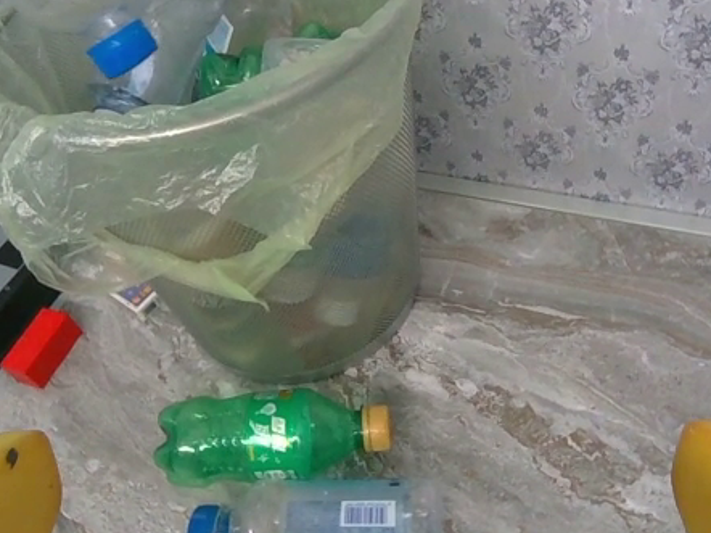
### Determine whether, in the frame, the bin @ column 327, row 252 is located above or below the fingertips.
Above

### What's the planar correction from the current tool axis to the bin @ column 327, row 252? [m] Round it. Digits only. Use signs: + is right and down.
[-0.02, 0.11]

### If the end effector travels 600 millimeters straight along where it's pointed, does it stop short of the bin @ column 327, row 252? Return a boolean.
False

